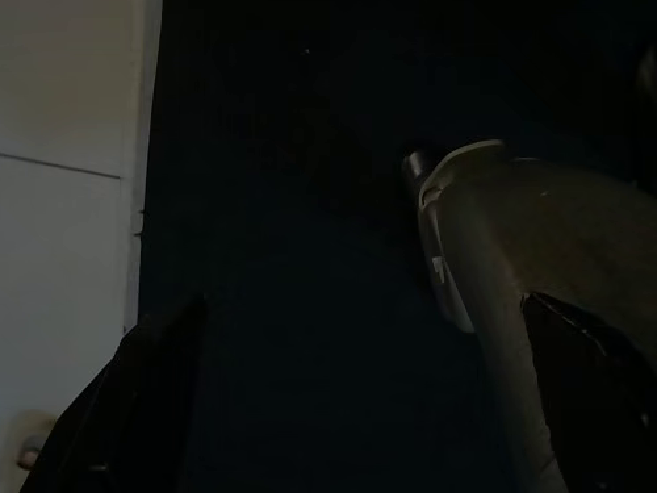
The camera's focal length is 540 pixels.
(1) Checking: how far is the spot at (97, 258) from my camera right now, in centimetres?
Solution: Around 66 cm.
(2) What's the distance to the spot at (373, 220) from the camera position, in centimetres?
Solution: The camera is 60 cm from the spot at (373, 220).
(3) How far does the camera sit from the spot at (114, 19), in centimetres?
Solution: It's roughly 59 cm from the lens.
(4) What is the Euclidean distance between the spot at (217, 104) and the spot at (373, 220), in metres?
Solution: About 0.22 m apart.
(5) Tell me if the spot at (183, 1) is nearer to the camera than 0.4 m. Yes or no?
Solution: No
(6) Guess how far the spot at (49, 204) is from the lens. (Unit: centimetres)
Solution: Looks like 65 cm.
